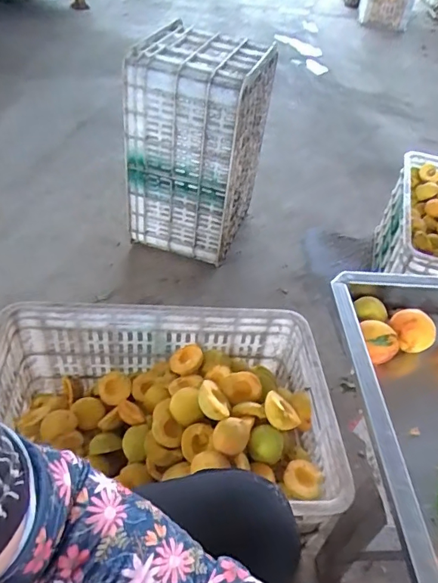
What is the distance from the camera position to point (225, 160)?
1.072m

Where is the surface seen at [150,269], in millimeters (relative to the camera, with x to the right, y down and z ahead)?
(-190, -60, 1282)

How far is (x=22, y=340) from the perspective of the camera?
808mm

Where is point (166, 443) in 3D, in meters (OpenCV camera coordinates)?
(-0.081, 0.235, 0.715)

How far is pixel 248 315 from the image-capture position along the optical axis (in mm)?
825

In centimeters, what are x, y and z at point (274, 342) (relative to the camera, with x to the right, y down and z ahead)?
(10.5, 9.7, 87.6)

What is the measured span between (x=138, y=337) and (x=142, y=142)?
1.661ft

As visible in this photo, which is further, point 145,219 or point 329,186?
point 329,186

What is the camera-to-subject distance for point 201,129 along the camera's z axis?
1.054m

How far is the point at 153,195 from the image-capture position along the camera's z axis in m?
1.181

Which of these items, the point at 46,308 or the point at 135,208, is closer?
the point at 46,308

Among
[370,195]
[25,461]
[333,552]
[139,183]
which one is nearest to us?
[25,461]

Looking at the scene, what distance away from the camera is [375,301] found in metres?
0.651

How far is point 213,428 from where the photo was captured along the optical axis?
717 millimetres

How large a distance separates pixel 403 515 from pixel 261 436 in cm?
28.7

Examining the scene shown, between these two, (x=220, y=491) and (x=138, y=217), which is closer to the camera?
(x=220, y=491)

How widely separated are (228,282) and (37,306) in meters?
0.627

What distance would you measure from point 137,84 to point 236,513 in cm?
89.8

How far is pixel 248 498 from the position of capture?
0.444m

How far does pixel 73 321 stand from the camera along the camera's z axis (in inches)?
31.56

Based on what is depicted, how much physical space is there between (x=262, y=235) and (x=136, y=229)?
0.404 meters

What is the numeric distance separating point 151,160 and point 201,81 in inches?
8.73

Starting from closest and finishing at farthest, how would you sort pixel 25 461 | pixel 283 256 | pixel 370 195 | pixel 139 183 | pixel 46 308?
pixel 25 461 < pixel 46 308 < pixel 139 183 < pixel 283 256 < pixel 370 195
